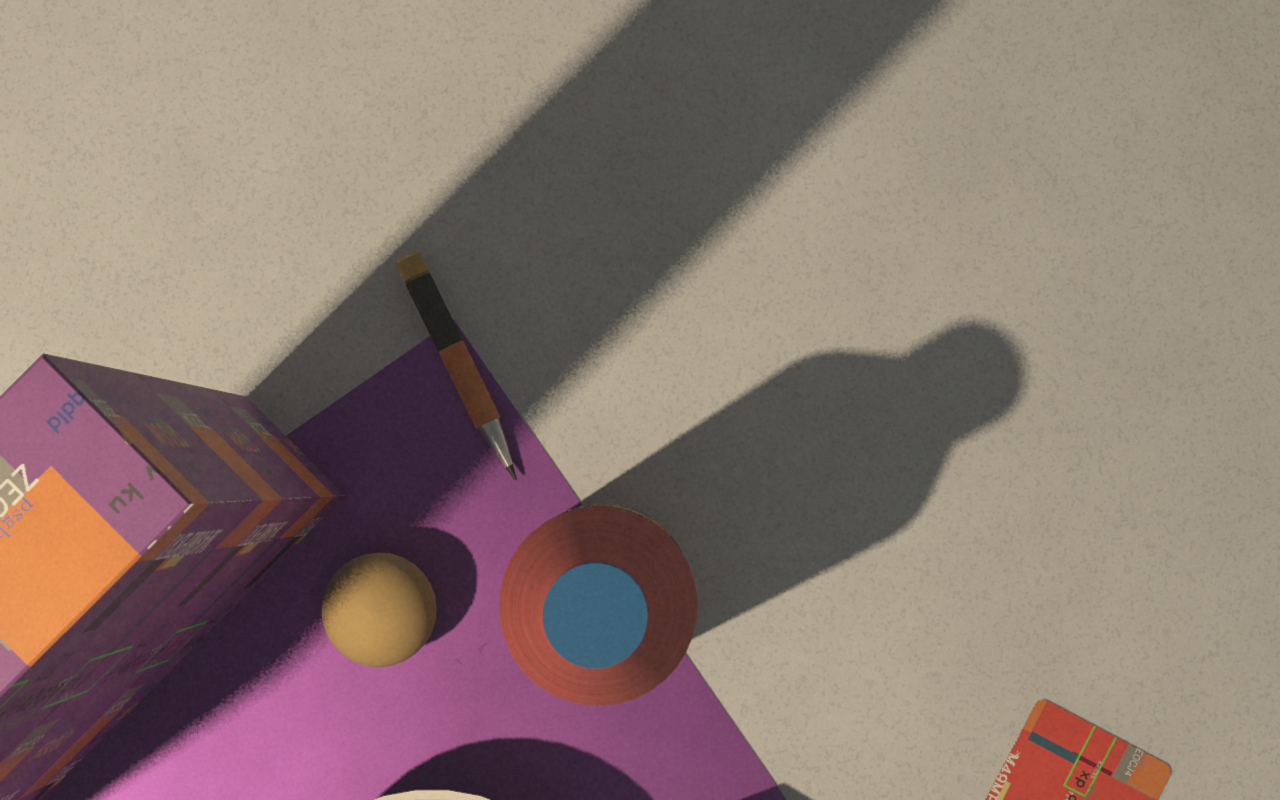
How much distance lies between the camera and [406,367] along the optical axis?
866 mm

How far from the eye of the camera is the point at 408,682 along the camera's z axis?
0.86 metres

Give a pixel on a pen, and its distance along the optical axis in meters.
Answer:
[454, 354], 0.856 meters

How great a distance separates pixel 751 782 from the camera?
861 mm

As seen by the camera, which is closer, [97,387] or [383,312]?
[97,387]

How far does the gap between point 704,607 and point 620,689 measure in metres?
0.14

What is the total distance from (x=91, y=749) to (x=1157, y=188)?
43.1 cm

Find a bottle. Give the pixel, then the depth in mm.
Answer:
[598,605], 688 mm

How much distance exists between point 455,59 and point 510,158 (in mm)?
41

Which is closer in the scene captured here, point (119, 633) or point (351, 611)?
point (119, 633)

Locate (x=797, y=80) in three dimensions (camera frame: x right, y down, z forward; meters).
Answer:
(0.057, -0.115, 0.870)

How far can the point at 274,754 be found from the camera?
33.90 inches

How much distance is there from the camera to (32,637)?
0.57m

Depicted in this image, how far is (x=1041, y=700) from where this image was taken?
0.86 meters

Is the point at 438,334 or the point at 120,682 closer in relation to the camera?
the point at 120,682

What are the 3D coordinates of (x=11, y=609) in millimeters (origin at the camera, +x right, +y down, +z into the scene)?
(-148, 49, 568)

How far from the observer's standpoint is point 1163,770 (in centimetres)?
86.1

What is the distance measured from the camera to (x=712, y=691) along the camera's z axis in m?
0.86

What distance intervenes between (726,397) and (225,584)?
197mm
